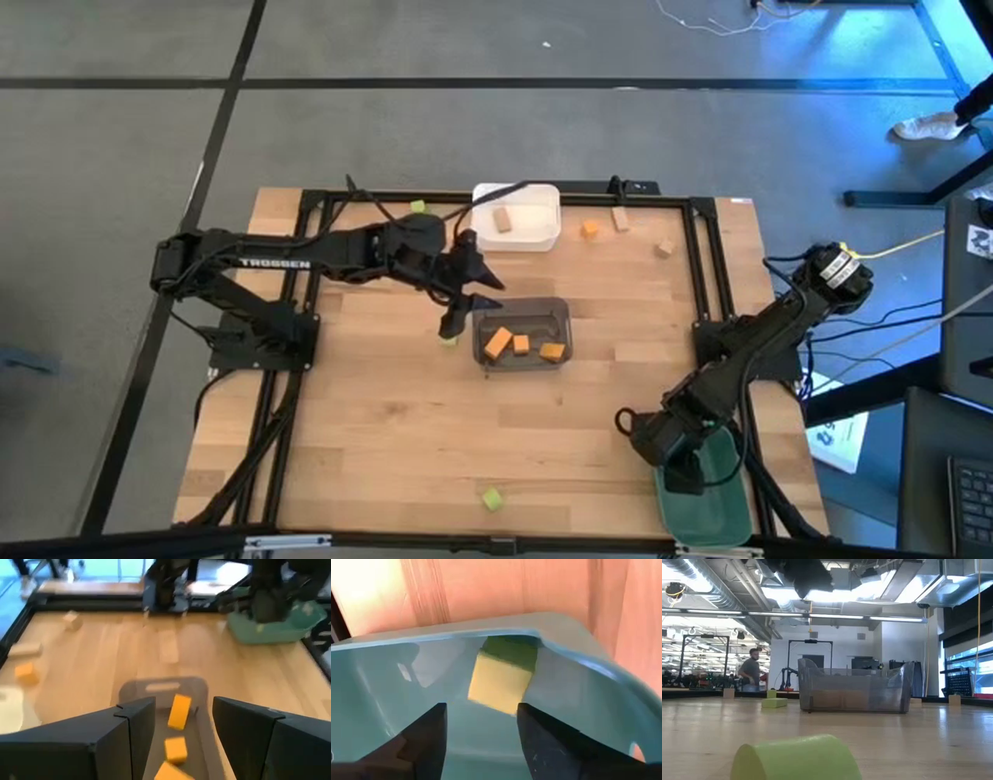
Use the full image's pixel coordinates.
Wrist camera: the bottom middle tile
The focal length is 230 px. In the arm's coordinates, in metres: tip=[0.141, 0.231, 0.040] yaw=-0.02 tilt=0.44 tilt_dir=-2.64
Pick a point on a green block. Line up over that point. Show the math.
Green block: pixel (501, 684)
Spot straight below the gripper: (496, 693)
Gap right in the image: about 0.001 m
Gap up in the image: about 0.006 m
Image right, in the arm's axes = (cos(yaw), sin(yaw)) = (cos(-0.02), sin(-0.02)) = (1.000, -0.020)
Image up, in the arm's axes = (-sin(yaw), cos(yaw)) = (0.020, 1.000)
Move = gap right * image right + gap up * image up = 0.001 * (1.000, -0.020) + 0.006 * (0.020, 1.000) = (0.001, 0.006) m
Goal = tip + move = (0.141, 0.231) + (0.001, 0.006) = (0.142, 0.237) m
Length of the move = sqrt(0.001^2 + 0.006^2) = 0.006 m
Lined up before the move (within 0.02 m)? 0.006 < 0.02, so yes
